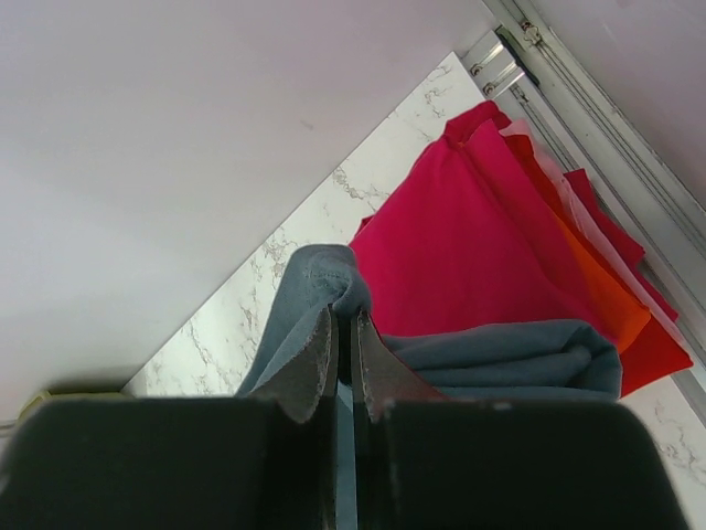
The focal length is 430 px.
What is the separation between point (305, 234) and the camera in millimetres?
590

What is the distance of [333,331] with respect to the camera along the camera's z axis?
4.95 inches

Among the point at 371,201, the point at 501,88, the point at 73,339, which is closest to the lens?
the point at 501,88

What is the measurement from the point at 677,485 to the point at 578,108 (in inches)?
12.33

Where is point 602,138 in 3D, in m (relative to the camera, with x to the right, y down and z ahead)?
(0.221, -0.112, 0.375)

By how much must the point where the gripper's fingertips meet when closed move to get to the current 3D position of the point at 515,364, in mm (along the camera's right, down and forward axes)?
(70, 20, 30)

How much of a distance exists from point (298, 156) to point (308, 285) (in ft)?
1.267

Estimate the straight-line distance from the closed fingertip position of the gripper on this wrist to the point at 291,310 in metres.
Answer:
0.029

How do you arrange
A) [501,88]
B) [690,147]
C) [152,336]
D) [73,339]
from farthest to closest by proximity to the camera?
1. [152,336]
2. [73,339]
3. [501,88]
4. [690,147]

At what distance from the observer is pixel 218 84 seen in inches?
15.86

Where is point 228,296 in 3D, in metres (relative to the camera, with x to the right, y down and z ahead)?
(-0.200, 0.050, 0.706)

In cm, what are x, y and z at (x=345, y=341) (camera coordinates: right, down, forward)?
(-0.2, 2.2, 12.7)

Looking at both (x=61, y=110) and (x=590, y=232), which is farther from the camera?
(x=61, y=110)

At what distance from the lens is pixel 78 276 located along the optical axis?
0.581m

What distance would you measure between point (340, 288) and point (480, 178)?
0.216m

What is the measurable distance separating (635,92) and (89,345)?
849 mm

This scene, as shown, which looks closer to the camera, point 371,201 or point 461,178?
point 461,178

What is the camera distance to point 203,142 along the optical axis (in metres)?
0.456

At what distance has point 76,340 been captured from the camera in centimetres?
72.8

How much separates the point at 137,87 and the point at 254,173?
168 millimetres

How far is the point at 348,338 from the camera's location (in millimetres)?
129

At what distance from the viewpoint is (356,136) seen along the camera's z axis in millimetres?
522

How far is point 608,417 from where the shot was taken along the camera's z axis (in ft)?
0.110

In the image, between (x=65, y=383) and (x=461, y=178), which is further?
(x=65, y=383)

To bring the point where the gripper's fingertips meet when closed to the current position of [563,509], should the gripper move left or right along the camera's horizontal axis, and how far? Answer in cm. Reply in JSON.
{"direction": "right", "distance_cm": 1.6}

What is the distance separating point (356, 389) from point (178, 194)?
0.483 metres

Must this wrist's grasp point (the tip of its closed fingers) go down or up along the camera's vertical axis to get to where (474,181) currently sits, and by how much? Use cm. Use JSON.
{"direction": "up", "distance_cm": 8.5}
